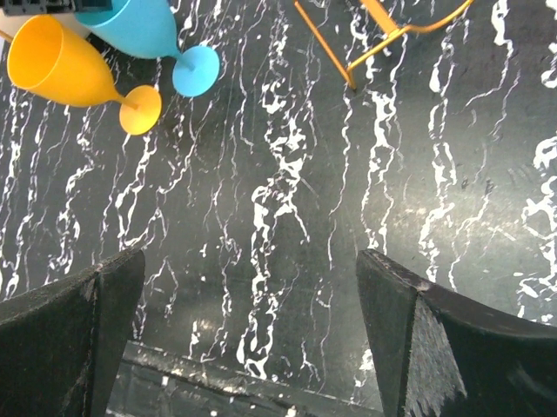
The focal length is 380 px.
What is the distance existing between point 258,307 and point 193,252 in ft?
0.362

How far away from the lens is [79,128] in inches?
22.94

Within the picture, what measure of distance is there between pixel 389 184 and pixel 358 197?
3.5 centimetres

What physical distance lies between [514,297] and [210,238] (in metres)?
0.325

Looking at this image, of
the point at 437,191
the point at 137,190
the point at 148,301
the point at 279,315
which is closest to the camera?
the point at 437,191

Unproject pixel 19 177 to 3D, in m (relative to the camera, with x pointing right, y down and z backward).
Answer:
(-0.436, -0.052, -0.618)

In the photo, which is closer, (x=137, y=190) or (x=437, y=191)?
(x=437, y=191)

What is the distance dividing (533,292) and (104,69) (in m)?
0.497

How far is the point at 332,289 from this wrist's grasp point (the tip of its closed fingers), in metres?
0.270

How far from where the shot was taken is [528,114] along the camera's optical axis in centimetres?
36.2

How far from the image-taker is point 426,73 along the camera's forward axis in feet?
1.323

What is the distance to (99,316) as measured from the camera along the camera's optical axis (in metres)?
0.107

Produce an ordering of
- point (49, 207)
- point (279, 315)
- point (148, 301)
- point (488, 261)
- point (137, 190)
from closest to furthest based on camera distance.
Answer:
point (488, 261)
point (279, 315)
point (148, 301)
point (137, 190)
point (49, 207)

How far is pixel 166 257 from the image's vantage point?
48.4 centimetres

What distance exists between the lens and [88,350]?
100mm

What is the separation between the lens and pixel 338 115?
1.413ft

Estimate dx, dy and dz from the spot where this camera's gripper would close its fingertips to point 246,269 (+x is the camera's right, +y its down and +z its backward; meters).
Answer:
(-0.025, 0.053, -0.292)

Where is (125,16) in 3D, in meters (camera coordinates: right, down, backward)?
(-0.146, -0.183, -0.355)

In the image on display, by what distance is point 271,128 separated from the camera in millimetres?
459

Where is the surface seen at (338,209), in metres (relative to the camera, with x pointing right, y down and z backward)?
(0.065, 0.001, -0.413)

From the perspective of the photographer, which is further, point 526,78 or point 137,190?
point 137,190

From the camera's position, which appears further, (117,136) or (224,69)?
(117,136)

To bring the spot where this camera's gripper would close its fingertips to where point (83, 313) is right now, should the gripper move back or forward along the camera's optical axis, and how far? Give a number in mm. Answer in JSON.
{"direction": "back", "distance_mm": 51}

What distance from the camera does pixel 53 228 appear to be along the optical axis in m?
0.568

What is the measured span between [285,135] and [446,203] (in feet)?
0.635

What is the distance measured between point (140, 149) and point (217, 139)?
124 millimetres

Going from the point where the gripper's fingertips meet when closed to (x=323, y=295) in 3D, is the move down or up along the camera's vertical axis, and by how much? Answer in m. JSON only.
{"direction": "down", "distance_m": 0.074}
